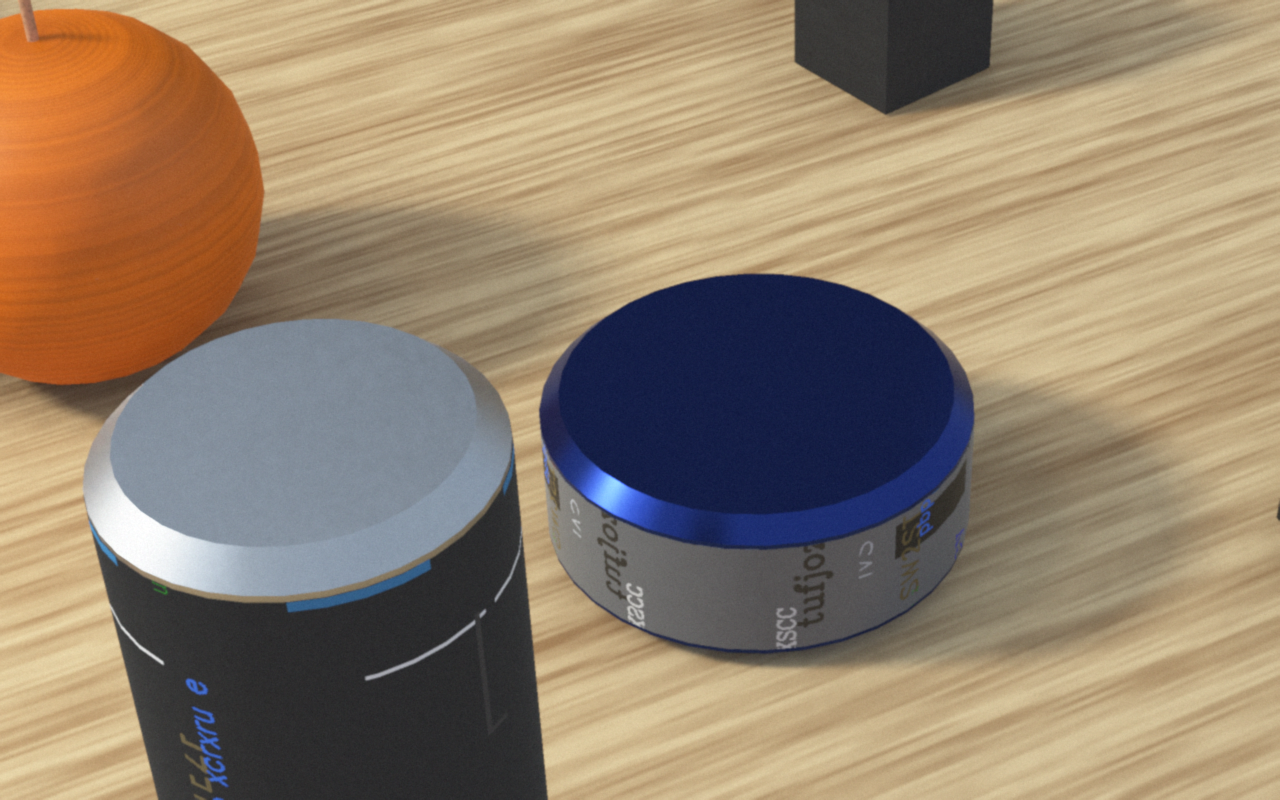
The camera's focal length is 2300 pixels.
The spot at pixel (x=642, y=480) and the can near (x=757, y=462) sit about 0.9 inches from each other.
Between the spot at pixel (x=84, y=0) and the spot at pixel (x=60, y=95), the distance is 8.0 inches.
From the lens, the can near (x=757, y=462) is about 16.9 inches away.
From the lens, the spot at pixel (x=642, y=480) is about 16.8 inches away.
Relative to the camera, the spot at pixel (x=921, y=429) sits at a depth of 17.1 inches.
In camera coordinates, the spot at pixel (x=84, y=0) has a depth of 26.1 inches.
